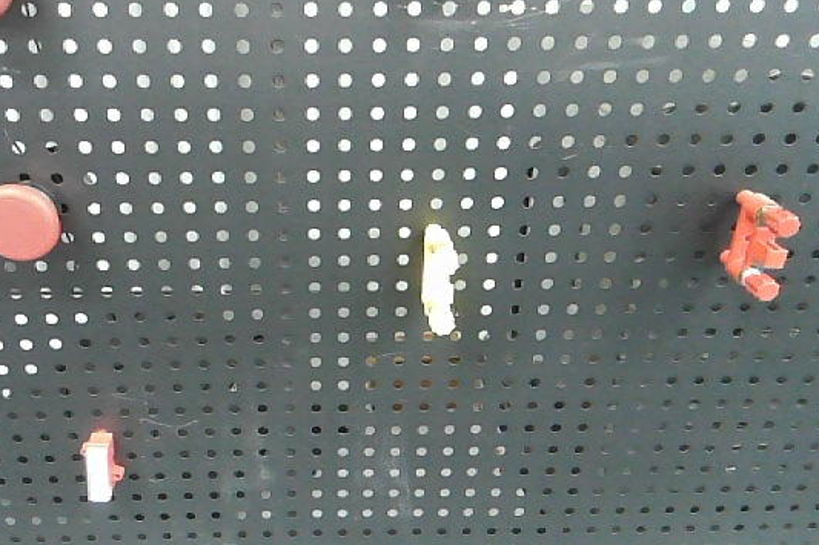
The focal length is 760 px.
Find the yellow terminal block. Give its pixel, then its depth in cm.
(438, 290), 36.7 cm
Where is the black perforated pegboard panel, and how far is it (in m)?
(195, 286), 0.405 m
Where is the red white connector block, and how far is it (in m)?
(103, 470), 0.438 m
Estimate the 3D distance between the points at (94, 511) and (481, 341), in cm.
26.1
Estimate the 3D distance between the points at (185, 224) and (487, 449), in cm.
22.3
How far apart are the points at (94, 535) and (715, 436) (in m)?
0.39
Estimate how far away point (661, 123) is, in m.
0.38
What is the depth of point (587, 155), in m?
0.38
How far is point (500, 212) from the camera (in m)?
0.39
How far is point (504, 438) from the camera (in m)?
0.45
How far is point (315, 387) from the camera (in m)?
0.44
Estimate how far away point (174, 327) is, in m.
0.41
